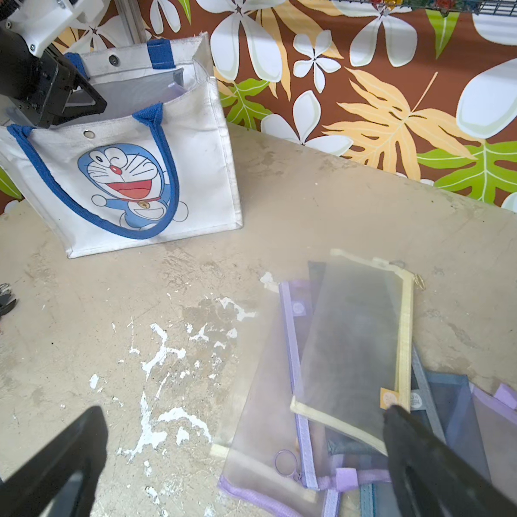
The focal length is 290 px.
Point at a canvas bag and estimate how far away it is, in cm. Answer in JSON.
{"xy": [203, 179], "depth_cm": 44.3}
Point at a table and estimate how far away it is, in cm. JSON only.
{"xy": [323, 201], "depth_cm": 53.7}
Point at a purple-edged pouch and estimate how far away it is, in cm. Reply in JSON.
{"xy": [261, 403], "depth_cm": 34.4}
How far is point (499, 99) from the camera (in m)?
0.420
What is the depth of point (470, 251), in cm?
44.4
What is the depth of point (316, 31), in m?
0.507
